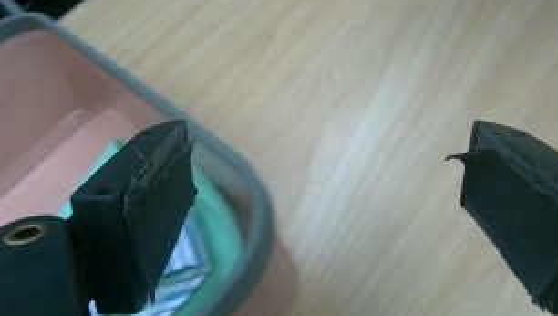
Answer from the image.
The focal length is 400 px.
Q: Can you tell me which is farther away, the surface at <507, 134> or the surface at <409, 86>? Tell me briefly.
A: The surface at <409, 86> is deeper.
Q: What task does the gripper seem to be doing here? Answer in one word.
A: Tidying
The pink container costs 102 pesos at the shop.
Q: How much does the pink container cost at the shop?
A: 102 pesos
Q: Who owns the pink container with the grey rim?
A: I can't tell from the photo who owns it.
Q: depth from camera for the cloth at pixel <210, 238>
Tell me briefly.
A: The depth is 8.7 inches.
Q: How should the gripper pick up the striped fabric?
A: Pinch a loose fold of it gently and lift it straight up so it doesn't snag on the rim.
